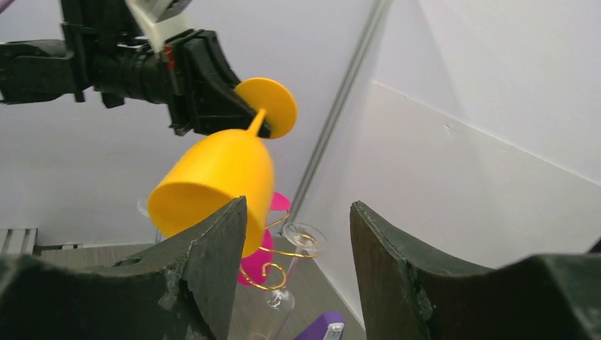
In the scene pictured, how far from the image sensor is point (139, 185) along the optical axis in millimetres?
804

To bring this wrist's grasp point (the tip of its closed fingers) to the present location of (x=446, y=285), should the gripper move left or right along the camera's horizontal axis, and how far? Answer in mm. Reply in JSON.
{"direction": "right", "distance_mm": 26}

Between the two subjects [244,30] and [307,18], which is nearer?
[244,30]

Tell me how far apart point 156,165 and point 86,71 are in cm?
50.5

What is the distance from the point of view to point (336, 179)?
0.996 metres

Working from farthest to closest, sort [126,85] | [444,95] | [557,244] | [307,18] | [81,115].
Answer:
[307,18]
[444,95]
[81,115]
[557,244]
[126,85]

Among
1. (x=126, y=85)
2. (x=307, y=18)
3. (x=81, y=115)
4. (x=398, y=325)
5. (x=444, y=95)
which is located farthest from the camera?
(x=307, y=18)

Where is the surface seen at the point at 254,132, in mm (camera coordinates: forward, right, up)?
(294, -45, 37)

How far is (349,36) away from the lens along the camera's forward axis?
897 millimetres

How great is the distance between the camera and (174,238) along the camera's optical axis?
9.4 centimetres

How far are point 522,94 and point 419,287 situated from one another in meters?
0.710

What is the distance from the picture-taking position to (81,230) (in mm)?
786

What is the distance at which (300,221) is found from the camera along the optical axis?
112.0 centimetres

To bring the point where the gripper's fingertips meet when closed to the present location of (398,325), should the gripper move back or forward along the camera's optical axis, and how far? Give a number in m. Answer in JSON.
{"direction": "back", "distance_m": 0.076}

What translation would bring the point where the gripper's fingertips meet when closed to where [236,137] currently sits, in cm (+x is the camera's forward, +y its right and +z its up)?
(10.0, -5.0, 4.4)

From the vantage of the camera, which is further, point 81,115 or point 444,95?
point 444,95

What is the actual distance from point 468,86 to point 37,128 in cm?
93.8

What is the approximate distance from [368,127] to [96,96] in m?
0.691

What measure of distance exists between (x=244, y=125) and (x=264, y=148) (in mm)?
86

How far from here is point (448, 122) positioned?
28.36 inches

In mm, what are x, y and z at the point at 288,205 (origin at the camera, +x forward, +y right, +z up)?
(562, -26, -62)

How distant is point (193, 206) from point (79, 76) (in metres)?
0.236

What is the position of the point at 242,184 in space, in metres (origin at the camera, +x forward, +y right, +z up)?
(0.206, -0.040, -0.009)

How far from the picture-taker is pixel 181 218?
21.0 centimetres

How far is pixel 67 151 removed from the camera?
0.682m

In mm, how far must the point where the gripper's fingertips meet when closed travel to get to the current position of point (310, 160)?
914

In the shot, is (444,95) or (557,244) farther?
(444,95)
